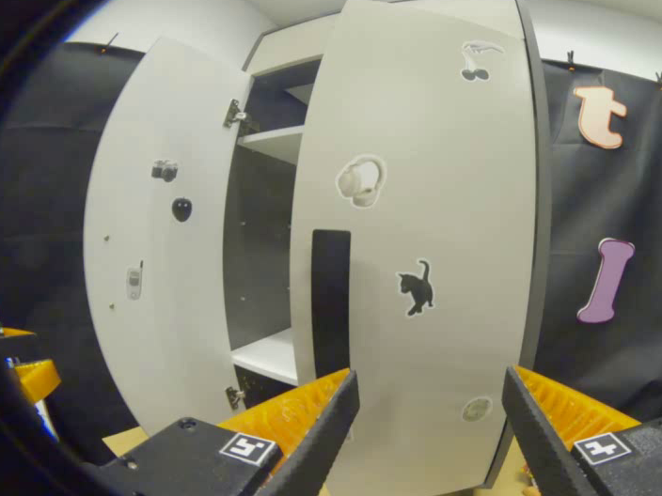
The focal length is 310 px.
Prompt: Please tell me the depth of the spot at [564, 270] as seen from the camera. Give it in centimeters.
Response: 65.0 cm

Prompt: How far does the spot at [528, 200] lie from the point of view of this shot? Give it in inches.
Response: 10.4 in

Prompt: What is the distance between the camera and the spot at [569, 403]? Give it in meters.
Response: 0.074 m

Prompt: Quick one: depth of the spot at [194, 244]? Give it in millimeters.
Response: 449 mm

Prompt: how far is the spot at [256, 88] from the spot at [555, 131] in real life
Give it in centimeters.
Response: 83.7 cm

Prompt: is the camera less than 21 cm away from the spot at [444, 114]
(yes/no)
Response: No

